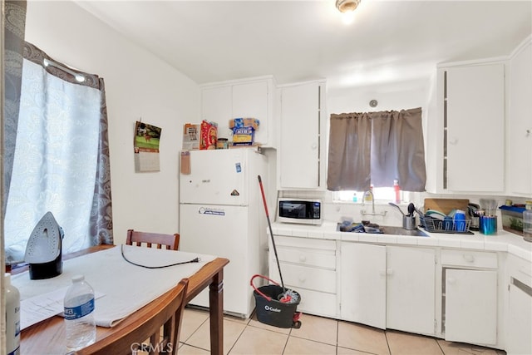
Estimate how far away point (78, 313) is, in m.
0.648
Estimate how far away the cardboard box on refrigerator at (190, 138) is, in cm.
236.9
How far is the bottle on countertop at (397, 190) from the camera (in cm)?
248.6
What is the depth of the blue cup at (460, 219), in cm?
198.7
